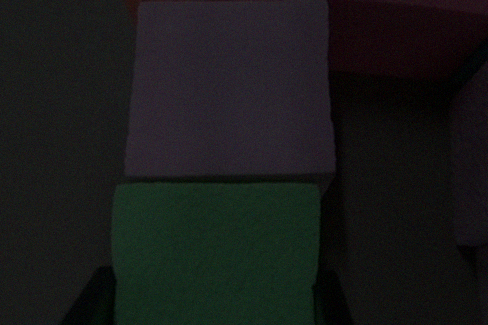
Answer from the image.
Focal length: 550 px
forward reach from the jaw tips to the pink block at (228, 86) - 1.1 cm
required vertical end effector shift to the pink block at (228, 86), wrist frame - up: 6.8 cm
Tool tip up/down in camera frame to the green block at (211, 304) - up
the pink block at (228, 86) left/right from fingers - right: 0.3 cm
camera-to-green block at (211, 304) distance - 14.5 cm
